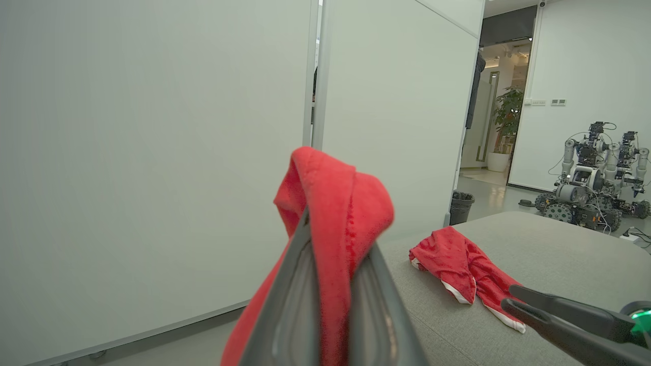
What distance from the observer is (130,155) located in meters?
0.602

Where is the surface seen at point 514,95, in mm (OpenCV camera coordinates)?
(2997, -1569, 3860)

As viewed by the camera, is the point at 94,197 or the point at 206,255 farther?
the point at 206,255

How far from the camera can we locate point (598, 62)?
2972 mm

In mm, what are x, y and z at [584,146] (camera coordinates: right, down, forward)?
(2508, -468, 2312)

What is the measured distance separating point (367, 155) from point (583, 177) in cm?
265.6

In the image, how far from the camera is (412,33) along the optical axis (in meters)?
0.980

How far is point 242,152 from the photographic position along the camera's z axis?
755 millimetres

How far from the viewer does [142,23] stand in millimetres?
542

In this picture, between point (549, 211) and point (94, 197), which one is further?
point (549, 211)

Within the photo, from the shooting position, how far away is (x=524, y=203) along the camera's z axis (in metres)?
2.877

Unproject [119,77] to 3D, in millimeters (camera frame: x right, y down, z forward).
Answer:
(-476, -269, 547)

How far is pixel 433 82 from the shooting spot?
44.47 inches

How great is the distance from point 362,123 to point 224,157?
1.759 feet

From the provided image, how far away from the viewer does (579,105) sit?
3.164 meters

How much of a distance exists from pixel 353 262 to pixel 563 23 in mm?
5079

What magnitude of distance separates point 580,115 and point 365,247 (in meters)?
4.709

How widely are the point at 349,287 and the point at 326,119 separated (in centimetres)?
86.5

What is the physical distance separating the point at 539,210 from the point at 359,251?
335.6 cm

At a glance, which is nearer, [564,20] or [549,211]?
[549,211]

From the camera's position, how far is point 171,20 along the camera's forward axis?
1.874 feet

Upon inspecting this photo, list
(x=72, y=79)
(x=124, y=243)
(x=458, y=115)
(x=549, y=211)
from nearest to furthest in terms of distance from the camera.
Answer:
(x=72, y=79) < (x=124, y=243) < (x=458, y=115) < (x=549, y=211)

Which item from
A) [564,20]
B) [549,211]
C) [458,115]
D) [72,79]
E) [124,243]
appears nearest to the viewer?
[72,79]
